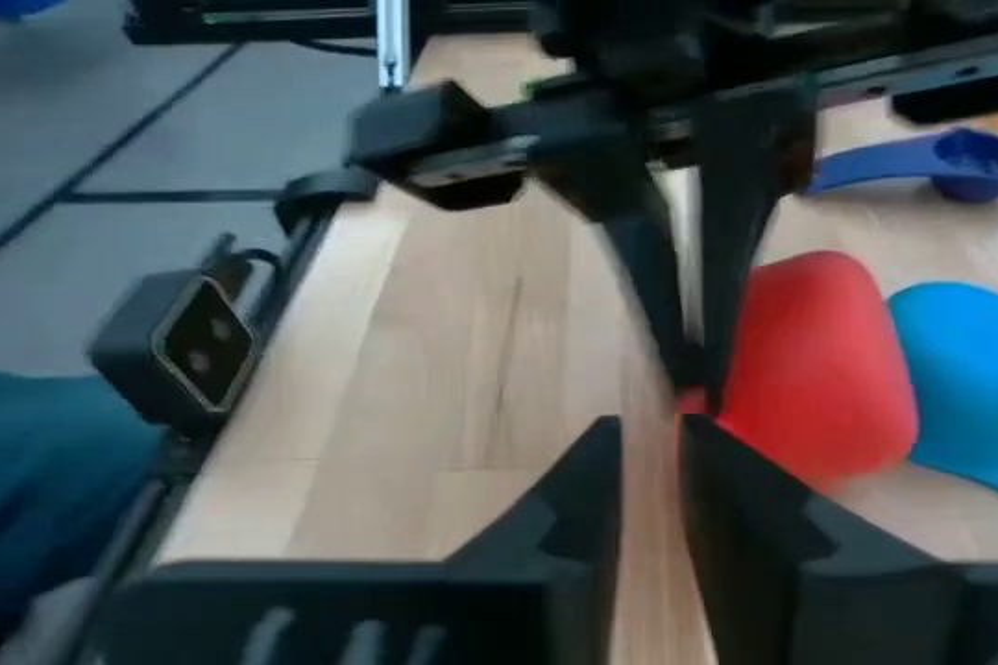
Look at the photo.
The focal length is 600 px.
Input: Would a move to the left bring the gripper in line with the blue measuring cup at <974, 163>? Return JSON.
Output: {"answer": false}
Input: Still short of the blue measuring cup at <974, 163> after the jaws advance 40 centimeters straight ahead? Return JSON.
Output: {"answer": false}
